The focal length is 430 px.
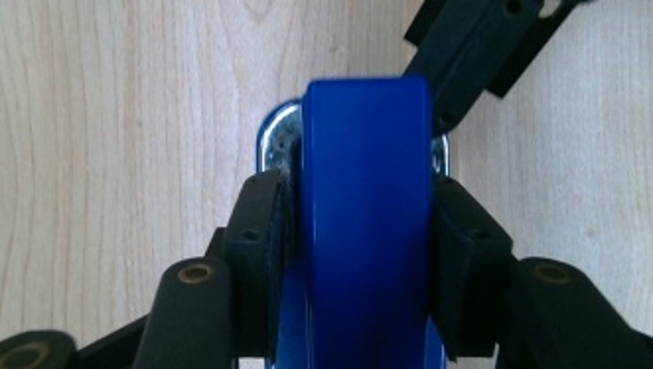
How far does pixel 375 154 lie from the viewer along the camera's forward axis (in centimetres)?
7.3

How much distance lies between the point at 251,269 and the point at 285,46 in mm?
89

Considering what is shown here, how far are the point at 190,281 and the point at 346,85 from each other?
0.04m

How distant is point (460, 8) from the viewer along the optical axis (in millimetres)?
78

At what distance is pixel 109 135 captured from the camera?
13.5 centimetres

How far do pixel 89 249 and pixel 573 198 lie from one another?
15.5cm

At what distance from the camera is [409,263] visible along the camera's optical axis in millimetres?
75

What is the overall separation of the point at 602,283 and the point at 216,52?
142 mm

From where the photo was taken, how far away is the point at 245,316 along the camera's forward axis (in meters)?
0.07

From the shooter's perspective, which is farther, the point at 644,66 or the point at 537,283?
the point at 644,66

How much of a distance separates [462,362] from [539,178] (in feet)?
0.20

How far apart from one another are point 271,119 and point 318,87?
43mm

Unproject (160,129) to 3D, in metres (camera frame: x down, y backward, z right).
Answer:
(-0.018, -0.135, -0.054)

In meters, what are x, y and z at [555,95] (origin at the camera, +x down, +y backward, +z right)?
(-0.028, -0.137, 0.071)

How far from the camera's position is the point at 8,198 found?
0.443ft

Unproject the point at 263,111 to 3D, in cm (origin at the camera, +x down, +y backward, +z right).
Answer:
(-2.3, -13.5, -2.0)

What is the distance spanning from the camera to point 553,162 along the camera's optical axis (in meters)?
0.14

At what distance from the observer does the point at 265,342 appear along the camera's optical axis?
7.0 centimetres

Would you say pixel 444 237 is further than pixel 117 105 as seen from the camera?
No

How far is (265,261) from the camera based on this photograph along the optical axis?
6.8 cm

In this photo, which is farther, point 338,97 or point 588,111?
point 588,111
